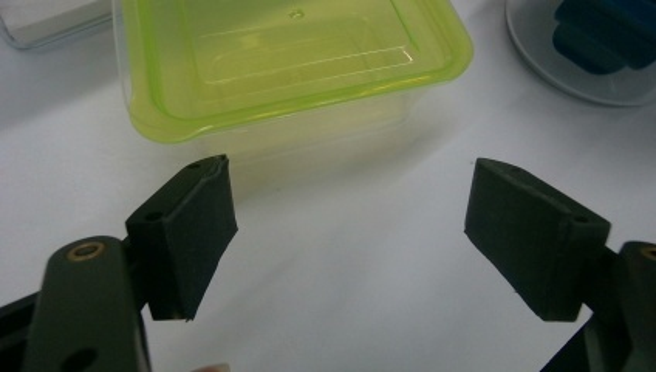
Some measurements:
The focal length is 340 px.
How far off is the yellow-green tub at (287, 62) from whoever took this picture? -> 8.0 in.
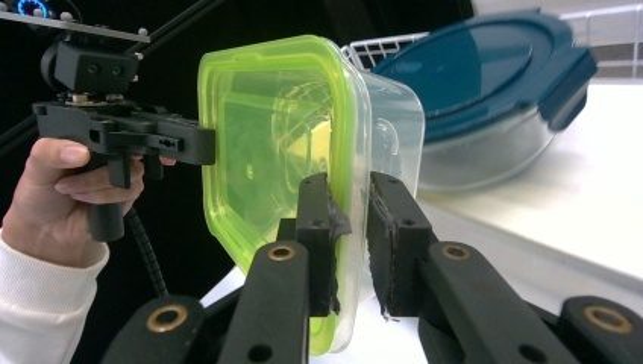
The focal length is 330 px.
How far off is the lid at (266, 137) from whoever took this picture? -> 7.4 in.
